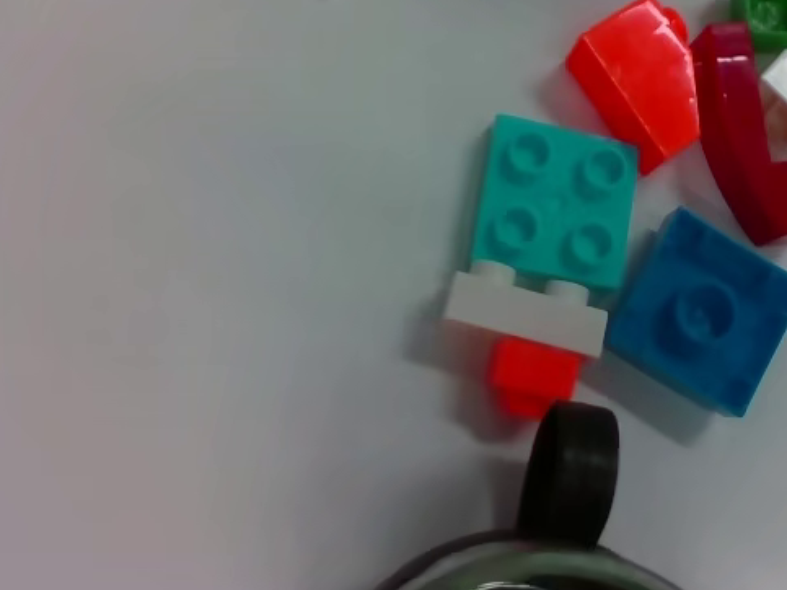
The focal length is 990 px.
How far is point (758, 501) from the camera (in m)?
0.205
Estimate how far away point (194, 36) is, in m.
0.206
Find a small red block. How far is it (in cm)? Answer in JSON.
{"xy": [533, 375], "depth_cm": 19.3}
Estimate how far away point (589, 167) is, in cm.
20.1
